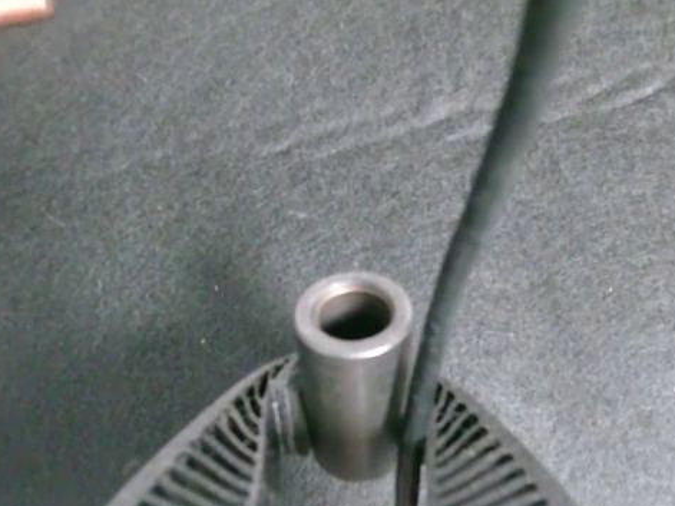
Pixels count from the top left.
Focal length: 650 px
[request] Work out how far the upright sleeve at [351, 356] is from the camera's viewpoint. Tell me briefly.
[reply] The distance from the camera to the upright sleeve at [351, 356] is 9.7 centimeters.
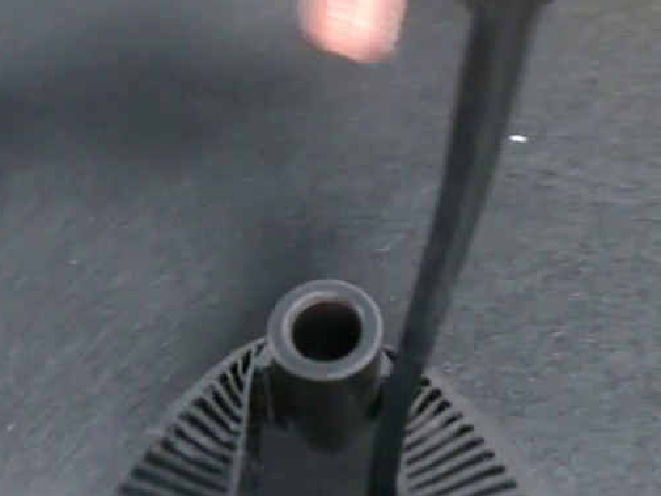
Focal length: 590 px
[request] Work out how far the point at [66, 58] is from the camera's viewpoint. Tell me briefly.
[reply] The distance from the camera to the point at [66, 58] is 29.6 centimeters.
